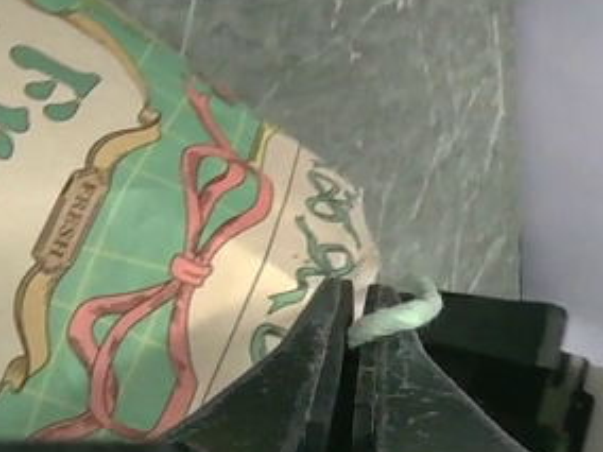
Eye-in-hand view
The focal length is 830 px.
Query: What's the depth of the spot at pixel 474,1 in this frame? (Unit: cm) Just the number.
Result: 75
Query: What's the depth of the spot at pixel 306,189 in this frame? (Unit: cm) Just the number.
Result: 21
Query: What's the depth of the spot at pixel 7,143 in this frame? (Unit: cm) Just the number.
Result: 20
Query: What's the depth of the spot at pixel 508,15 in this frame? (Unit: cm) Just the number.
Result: 80
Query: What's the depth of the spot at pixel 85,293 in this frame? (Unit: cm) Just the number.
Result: 20
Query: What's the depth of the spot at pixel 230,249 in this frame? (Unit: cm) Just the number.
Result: 21
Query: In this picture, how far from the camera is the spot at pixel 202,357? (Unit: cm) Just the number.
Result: 21
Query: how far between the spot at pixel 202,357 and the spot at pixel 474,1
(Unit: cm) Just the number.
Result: 62
